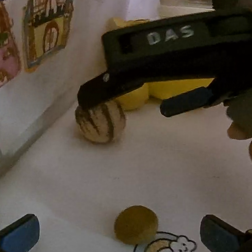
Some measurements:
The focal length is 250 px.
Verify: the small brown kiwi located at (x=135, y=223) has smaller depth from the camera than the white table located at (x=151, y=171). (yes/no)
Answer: Yes.
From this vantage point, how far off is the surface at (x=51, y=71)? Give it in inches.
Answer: Approx. 8.6 in.
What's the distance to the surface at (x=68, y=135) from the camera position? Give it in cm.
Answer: Approx. 25.6 cm.
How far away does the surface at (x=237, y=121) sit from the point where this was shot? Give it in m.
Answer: Approx. 0.163 m.
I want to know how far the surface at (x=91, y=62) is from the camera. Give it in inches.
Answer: Approx. 12.8 in.
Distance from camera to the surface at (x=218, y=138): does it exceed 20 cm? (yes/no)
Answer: Yes.
